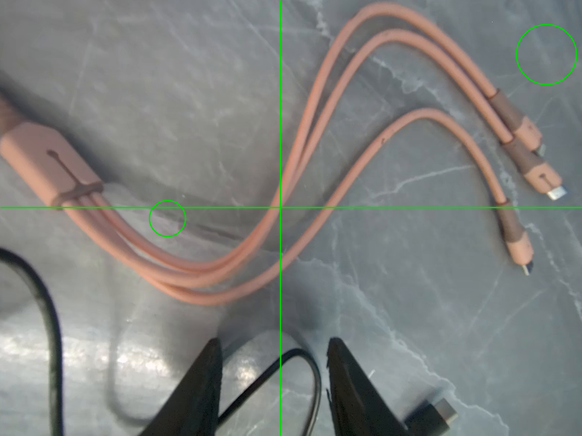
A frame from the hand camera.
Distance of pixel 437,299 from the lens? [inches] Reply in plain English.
That's 4.8 inches.
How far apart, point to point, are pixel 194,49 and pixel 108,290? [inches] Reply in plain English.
Close to 3.3 inches.
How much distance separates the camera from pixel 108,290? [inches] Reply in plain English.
Approximately 3.3 inches.
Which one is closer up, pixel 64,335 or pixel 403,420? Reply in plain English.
Pixel 64,335 sits closer.
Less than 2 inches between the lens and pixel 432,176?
No.
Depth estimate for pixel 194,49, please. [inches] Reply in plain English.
Depth: 3.1 inches.
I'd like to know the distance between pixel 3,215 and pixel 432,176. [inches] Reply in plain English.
It comes to 6.2 inches.
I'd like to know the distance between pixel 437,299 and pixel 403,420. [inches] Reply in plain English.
Around 2.4 inches.
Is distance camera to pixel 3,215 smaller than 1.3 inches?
No.
